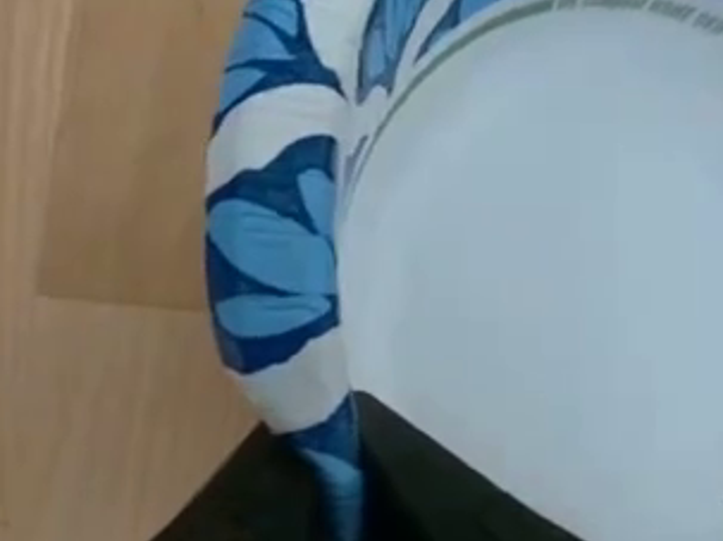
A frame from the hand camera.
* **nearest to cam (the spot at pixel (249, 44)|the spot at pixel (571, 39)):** The spot at pixel (249, 44)
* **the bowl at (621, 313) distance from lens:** 6.2 inches
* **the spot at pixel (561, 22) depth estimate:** 5.9 inches
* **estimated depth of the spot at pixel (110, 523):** 5.8 inches
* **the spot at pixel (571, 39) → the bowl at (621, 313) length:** 2.1 inches
